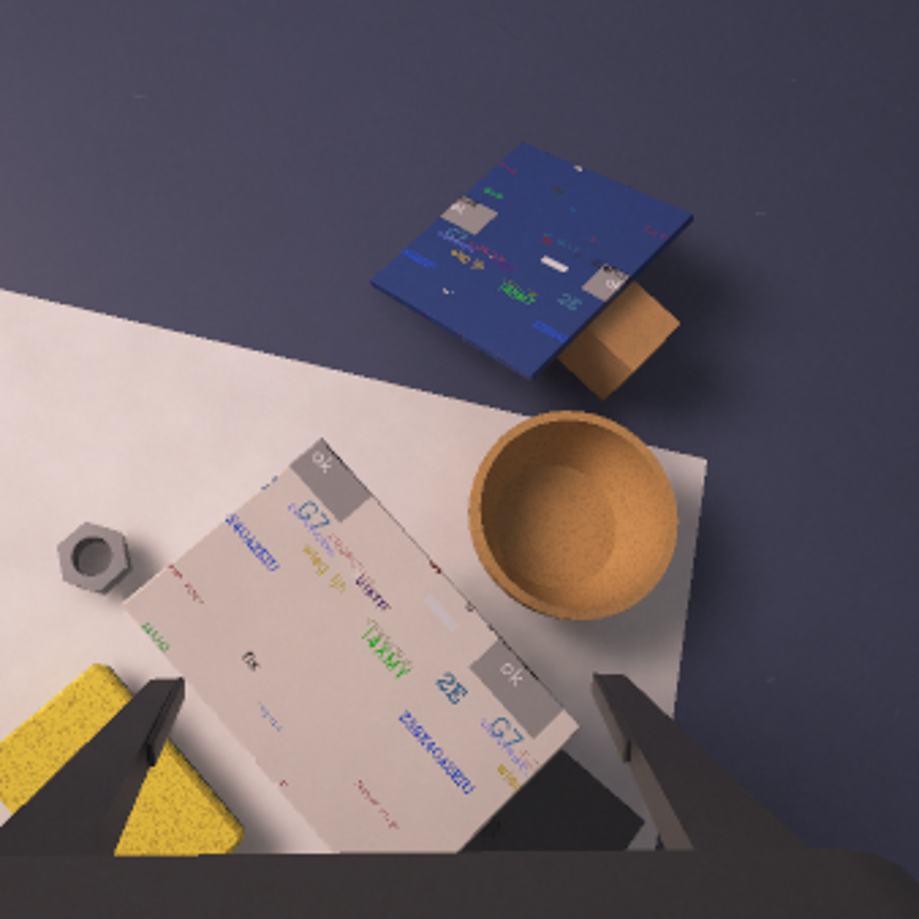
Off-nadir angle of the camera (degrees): 18
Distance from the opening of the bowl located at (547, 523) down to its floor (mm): 36
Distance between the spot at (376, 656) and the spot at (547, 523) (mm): 250
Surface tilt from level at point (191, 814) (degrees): 0
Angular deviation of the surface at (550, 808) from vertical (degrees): 90
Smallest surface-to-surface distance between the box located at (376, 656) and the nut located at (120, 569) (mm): 49
